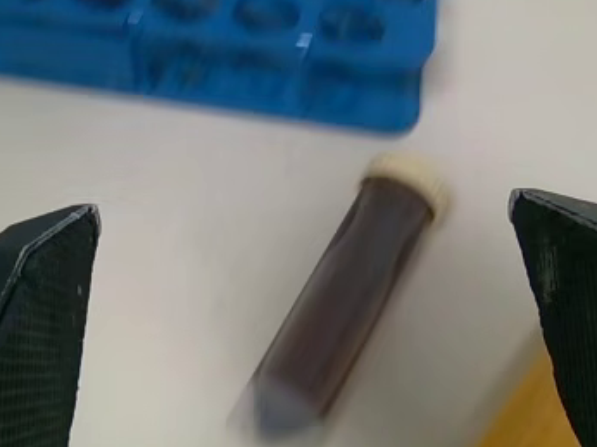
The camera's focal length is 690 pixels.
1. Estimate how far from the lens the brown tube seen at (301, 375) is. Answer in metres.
0.202m.
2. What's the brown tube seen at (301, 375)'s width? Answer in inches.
1.0in.
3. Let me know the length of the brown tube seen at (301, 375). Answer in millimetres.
114mm.
